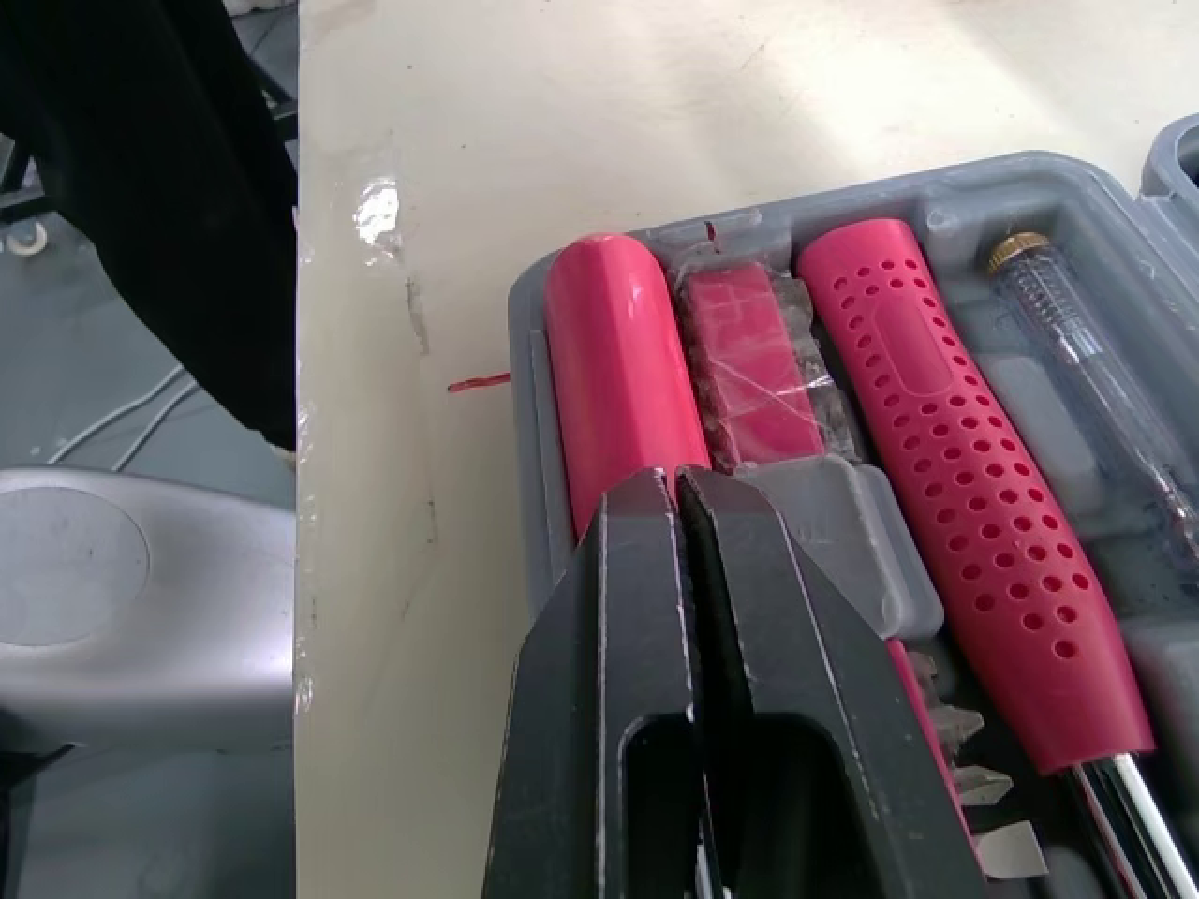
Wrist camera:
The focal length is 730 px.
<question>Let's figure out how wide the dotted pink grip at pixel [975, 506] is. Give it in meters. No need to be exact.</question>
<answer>0.02</answer>
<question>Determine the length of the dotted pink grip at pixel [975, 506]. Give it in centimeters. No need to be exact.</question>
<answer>10</answer>
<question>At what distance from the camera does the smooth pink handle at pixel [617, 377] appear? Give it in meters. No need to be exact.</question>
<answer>0.11</answer>
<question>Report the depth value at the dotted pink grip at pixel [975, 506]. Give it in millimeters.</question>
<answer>110</answer>
